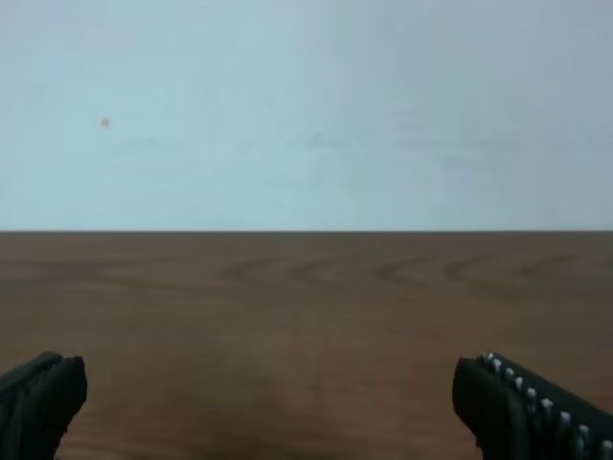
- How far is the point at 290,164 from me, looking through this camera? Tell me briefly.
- About 580 millimeters from the camera.
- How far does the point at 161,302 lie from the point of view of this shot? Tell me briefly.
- About 484 millimeters from the camera.
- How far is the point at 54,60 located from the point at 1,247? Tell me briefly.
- That's roughly 275 millimeters.
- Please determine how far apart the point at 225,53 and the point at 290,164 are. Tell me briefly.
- Straight line: 167 millimeters.
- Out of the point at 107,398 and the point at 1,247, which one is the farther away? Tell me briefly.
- The point at 1,247 is farther.
